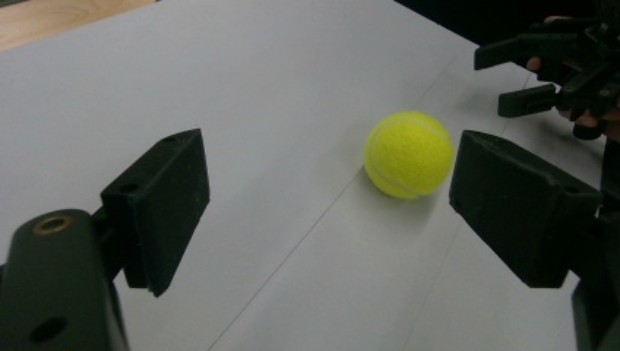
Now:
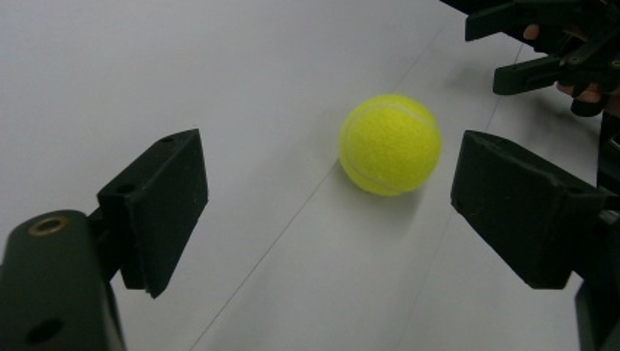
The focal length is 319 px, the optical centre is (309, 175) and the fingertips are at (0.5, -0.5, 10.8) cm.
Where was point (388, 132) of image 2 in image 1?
[408, 142]
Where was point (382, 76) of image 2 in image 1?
[401, 97]
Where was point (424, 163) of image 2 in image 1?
[439, 169]
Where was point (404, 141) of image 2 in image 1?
[422, 149]
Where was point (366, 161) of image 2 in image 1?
[388, 166]
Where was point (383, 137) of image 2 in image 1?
[404, 145]
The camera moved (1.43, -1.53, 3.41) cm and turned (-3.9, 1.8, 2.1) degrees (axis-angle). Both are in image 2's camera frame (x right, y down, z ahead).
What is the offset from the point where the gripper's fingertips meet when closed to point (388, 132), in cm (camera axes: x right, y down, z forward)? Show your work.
Same point in image 1: (408, 142)
Lens distortion: small
Without the rotation = (408, 142) rotated by (3.9, -1.8, -2.1) degrees = (396, 117)
Disparity in y = 117 - 132 = -15 px
Pixels from centre = 117 - 175 = -58 px
Depth = (focal length * move down - pixels from centre * move ahead) / disparity = (319 * (-1.53) - (-58) * 3.41) / (-15) = (-488.07 - (-197.78)) / (-15) = -290.29 / (-15) = 19.4 cm
Right of the camera = (x - centre x) * depth / focal length = (388 - 309) * 19.4 / 319 = 4.8 cm
Down from the camera = (y - centre y) * depth / focal length = (132 - 175) * 19.4 / 319 = -2.6 cm
From the fingertips = (right, down, depth) - fingertips = (4.8, -2.6, 19.4) - (0.5, -0.5, 10.8) = (4.3, -2.1, 8.6) cm
Between the fingers? no
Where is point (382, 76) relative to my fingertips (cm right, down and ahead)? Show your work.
Same point in image 1: (401, 97)
Lens distortion: small
Without the rotation = (401, 97) rotated by (3.9, -1.8, -2.1) degrees = (389, 71)
Disparity in x = 389 - 382 = 7 px, too small to triangulate
Depth by eye: about 30.9 cm
Right of the camera = (x - centre x) * depth / focal length = (382 - 309) * 30.9 / 319 = 7.1 cm
Down from the camera = (y - centre y) * depth / focal length = (76 - 175) * 30.9 / 319 = -9.6 cm
From the fingertips = (right, down, depth) - fingertips = (7.1, -9.6, 30.9) - (0.5, -0.5, 10.8) = (6.6, -9.1, 20.1) cm
Between the fingers? no
